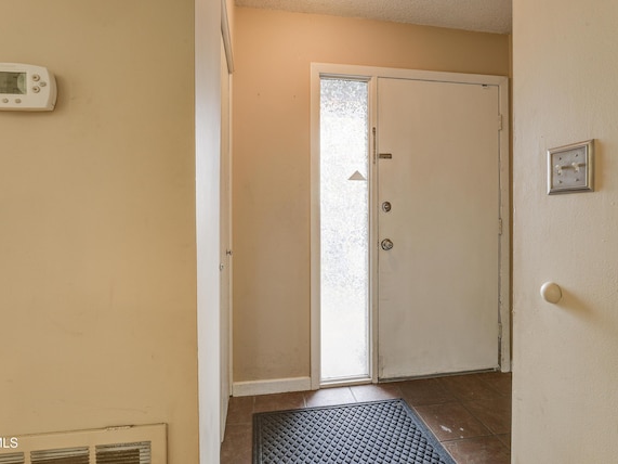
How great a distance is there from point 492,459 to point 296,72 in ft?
7.83

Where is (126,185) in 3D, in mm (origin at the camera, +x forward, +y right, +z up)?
(713, -451, 114)

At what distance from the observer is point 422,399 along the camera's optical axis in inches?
72.5

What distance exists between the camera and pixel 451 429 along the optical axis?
1.57m

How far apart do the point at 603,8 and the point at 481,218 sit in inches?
64.1

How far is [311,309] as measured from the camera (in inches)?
76.8

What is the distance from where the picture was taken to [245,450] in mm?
1423

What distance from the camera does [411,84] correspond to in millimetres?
2039

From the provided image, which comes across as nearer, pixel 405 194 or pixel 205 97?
pixel 205 97

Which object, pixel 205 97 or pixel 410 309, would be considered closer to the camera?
pixel 205 97

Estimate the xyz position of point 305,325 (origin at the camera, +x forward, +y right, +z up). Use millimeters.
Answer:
(1948, -23, -626)

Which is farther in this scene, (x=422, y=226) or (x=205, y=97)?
(x=422, y=226)

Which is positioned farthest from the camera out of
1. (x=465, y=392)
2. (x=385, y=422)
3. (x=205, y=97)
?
(x=465, y=392)

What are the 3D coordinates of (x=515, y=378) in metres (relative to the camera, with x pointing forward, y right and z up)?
(0.95, 0.67, -0.48)

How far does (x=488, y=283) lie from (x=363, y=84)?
171 centimetres

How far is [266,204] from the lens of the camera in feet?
6.27

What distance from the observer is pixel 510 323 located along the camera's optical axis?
219 cm

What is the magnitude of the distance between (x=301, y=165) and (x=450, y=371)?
6.00 feet

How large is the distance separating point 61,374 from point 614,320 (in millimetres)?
1313

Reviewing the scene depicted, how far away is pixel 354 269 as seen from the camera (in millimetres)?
2067

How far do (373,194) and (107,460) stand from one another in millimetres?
1795

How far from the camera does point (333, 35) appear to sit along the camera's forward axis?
6.36 feet

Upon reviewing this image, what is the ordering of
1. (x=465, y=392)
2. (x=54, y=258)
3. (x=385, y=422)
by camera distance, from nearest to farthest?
1. (x=54, y=258)
2. (x=385, y=422)
3. (x=465, y=392)
